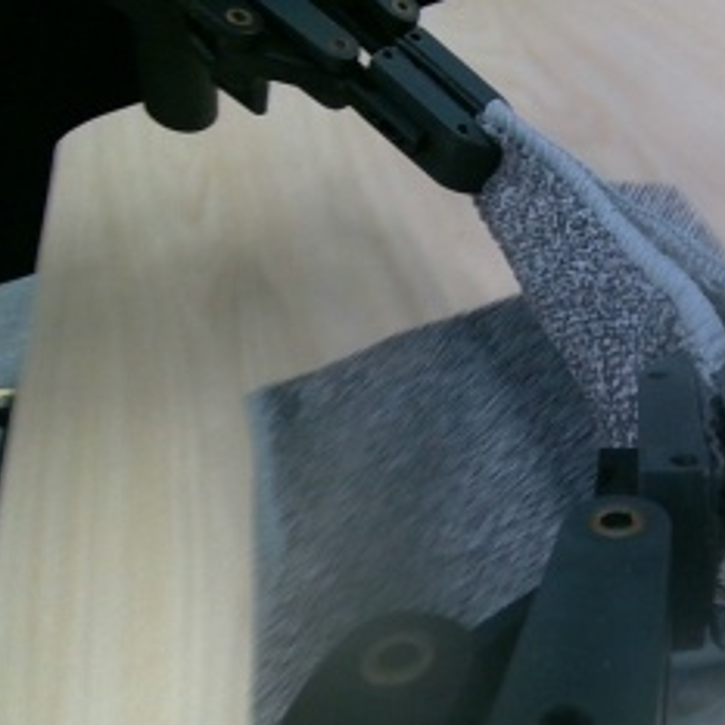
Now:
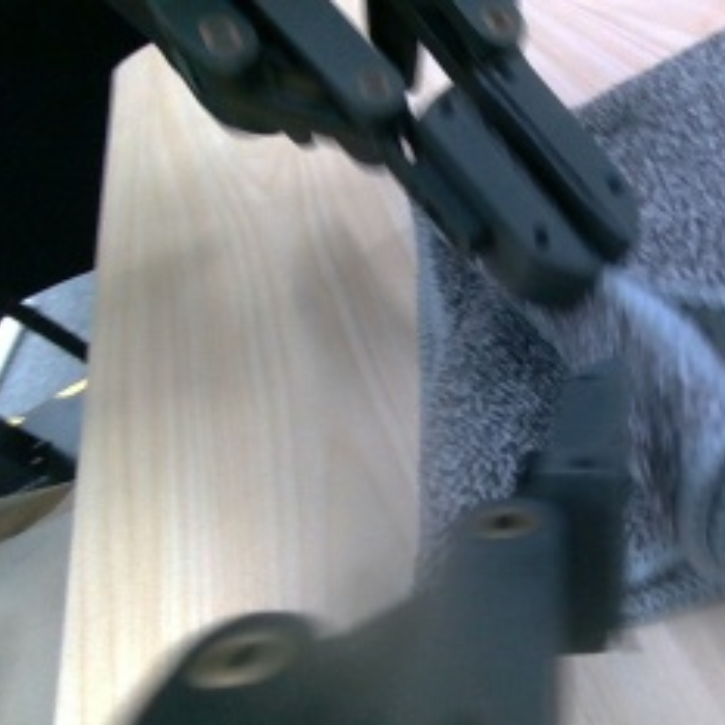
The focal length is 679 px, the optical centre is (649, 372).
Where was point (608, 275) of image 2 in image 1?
moved
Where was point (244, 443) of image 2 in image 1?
[156, 603]
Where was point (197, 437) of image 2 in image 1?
[109, 590]
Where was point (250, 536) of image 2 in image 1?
[152, 708]
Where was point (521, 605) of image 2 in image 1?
on the gripper
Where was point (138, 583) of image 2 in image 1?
out of view
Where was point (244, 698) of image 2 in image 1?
on the gripper
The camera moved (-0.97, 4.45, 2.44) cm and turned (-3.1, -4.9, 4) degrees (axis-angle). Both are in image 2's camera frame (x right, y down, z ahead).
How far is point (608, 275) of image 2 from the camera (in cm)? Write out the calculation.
In image 1: it moved, so can't triangulate
Depth by eye ≈ 12.4 cm
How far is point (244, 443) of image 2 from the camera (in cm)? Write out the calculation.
In image 1: (156, 603)
Lens distortion: small
Corrected for the turn = (156, 603) rotated by (3.1, 4.9, -4) degrees = (262, 581)
Disparity in y = 581 − 443 = 138 px
Pixels from centre = 581 − 372 = 209 px
Depth = (focal length × move down − pixels from centre × move ahead) / disparity = (679 × 4.45 − 209 × 2.44) / 138 = (3021.55 − 509.96) / 138 = 2511.59 / 138 = 18.2 cm
